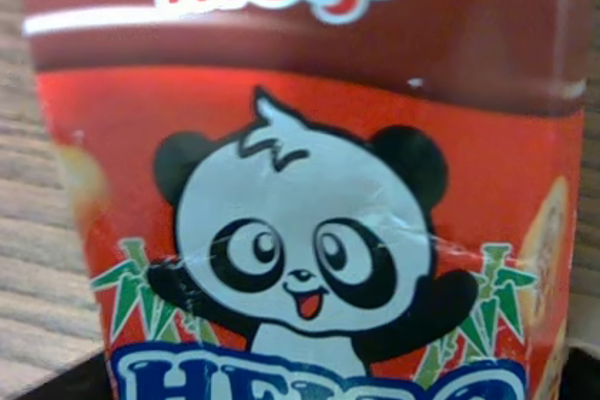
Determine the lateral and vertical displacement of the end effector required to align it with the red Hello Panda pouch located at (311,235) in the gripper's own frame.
Left: 0.3 centimetres / up: 4.7 centimetres

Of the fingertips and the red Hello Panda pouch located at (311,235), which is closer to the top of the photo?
The red Hello Panda pouch located at (311,235)

